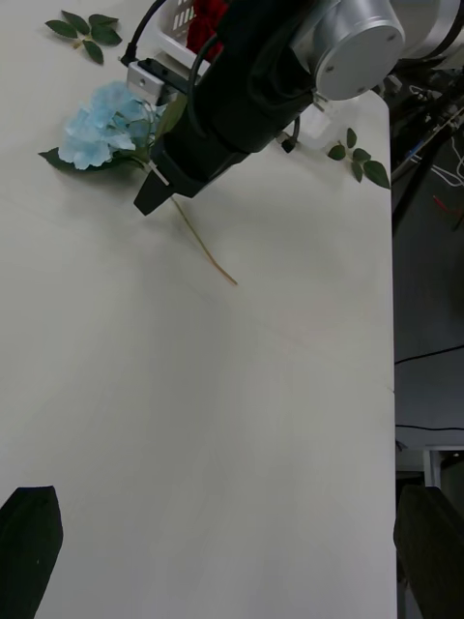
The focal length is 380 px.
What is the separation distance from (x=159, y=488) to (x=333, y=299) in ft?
1.12

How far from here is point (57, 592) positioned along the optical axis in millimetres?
263

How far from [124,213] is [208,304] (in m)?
0.15

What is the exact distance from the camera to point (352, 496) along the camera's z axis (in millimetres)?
396

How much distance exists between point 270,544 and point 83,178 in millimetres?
441

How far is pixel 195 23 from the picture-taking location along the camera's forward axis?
0.65m

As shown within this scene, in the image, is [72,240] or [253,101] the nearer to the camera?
[253,101]

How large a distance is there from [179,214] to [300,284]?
18.7 cm

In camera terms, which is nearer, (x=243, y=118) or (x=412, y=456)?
(x=243, y=118)

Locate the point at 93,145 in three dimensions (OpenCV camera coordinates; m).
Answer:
(-0.149, -0.180, 0.412)

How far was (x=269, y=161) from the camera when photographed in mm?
637

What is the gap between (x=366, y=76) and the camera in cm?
28.6

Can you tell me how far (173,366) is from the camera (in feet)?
1.26

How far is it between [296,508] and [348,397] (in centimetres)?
15.1

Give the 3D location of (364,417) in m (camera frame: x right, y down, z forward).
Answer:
(0.163, 0.130, 0.455)

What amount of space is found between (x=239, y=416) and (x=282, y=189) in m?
0.39

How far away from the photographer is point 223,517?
333mm

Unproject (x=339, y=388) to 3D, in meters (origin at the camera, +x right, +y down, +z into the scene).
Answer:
(0.133, 0.096, 0.460)

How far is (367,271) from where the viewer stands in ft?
1.97

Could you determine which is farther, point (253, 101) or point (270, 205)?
point (270, 205)

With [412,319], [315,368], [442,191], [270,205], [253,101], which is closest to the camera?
[253,101]

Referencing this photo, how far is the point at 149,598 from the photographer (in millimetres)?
283

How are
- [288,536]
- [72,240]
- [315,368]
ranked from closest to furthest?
[288,536]
[72,240]
[315,368]
